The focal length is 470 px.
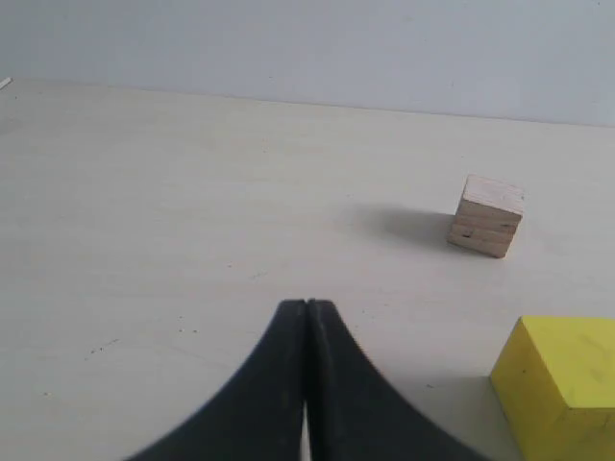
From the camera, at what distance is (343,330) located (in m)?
0.099

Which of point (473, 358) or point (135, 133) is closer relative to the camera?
point (473, 358)

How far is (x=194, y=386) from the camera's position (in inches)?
11.62

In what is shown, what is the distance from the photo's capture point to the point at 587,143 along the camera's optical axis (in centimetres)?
64.1

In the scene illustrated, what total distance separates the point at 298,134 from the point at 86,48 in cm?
30.1

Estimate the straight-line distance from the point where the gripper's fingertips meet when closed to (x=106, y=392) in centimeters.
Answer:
22.1

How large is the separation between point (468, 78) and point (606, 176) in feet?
0.690

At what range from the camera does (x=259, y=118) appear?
616 millimetres

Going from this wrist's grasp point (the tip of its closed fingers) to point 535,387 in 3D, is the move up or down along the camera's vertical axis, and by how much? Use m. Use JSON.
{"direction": "down", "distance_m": 0.068}

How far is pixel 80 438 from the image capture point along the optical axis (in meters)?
0.264

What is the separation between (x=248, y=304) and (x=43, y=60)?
49.0 cm

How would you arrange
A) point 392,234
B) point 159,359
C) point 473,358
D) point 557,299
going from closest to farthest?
1. point 159,359
2. point 473,358
3. point 557,299
4. point 392,234

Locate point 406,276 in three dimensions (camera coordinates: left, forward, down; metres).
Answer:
(-0.085, 0.395, 0.056)

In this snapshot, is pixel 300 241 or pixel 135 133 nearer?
pixel 300 241

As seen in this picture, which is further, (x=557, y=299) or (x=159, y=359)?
(x=557, y=299)

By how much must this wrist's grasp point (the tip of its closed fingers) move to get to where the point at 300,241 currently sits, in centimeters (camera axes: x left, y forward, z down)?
(0.6, 30.0, -0.3)

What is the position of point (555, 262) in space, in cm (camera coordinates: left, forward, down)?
(-22.4, 42.8, 4.8)

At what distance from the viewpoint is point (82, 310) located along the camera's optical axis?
13.22 inches

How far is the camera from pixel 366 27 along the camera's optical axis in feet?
1.985

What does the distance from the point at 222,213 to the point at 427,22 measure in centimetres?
37.0

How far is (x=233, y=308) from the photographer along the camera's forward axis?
0.348m

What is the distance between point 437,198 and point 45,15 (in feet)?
1.723

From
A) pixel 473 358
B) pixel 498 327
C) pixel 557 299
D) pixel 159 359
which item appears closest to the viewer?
pixel 159 359

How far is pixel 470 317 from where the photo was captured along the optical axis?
14.32 inches

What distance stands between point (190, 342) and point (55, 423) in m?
0.088

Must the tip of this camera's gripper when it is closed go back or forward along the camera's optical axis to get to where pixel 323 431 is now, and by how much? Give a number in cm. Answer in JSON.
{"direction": "back", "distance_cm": 4.8}

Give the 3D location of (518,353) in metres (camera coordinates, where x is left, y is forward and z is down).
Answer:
(-0.127, 0.285, 0.086)
